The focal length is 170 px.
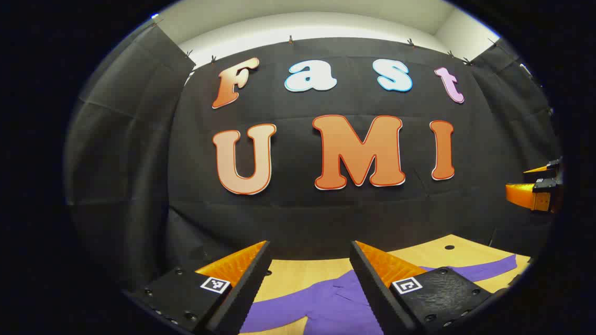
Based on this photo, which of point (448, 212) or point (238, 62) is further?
point (238, 62)

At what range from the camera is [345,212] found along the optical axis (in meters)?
0.665

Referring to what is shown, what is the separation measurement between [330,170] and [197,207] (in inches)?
28.12

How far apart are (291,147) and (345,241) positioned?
0.535 meters

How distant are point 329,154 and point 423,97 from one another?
0.646 m

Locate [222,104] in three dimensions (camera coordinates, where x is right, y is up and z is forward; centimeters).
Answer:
(-41.1, 38.2, 78.4)

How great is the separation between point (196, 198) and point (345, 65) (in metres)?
1.108

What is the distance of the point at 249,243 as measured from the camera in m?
0.734

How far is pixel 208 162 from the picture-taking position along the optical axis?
2.531ft

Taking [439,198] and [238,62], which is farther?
[238,62]

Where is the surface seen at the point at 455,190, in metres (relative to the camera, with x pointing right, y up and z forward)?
(0.827, -0.135, 0.583)

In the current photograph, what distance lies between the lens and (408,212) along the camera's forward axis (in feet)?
2.035

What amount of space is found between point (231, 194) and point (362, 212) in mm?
605

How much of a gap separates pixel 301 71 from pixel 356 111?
0.372m

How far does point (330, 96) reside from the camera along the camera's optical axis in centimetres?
69.9

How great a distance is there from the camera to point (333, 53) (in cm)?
71.7

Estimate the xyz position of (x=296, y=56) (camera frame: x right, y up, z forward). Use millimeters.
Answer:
(-24, 706, 743)

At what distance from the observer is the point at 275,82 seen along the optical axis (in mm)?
742

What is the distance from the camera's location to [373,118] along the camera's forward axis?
0.667m

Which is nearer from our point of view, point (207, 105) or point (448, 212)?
point (448, 212)

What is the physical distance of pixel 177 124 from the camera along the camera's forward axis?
803 millimetres
